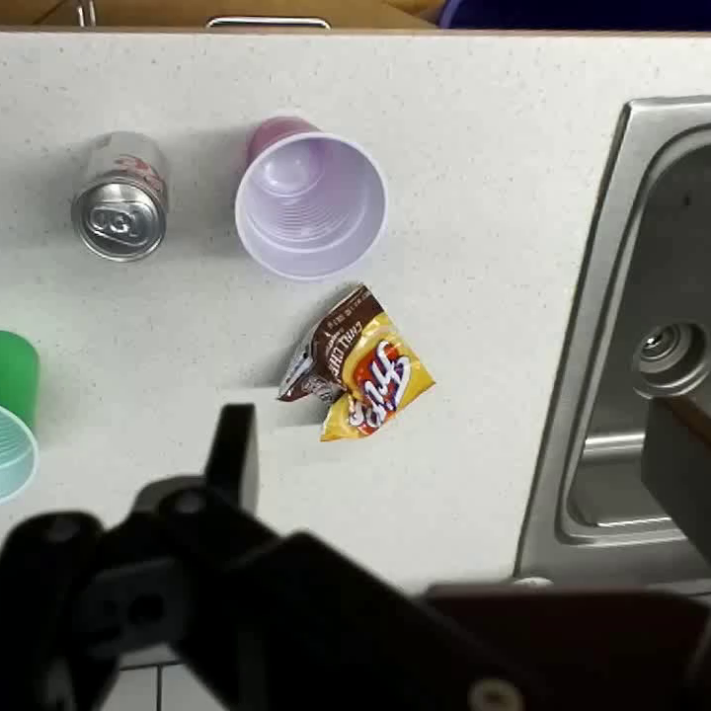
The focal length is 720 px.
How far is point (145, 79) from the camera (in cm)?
49.2
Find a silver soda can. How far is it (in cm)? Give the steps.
Position in the image: (122, 198)
Opposite edges: (80, 190), (167, 202)
Apparent size = sqrt((167 - 80)**2 + (202 - 190)**2) = 88 px
Real size ~ 4.9 cm
Depth = focal length * real size / apparent size = 720 * 4.9 / 88 = 40.1 cm
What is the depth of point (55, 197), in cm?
52.3
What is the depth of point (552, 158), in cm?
55.6
